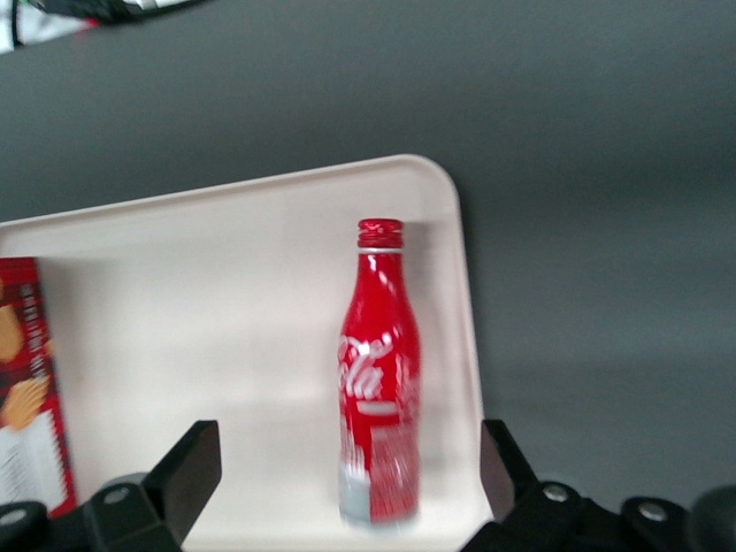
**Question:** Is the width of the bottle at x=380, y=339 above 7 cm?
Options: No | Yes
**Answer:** No

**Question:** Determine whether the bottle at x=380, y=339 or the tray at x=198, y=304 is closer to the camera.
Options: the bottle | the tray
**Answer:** the bottle

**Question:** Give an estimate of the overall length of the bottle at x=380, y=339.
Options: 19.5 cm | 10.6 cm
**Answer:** 19.5 cm

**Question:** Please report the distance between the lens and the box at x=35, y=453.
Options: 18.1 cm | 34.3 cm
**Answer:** 34.3 cm

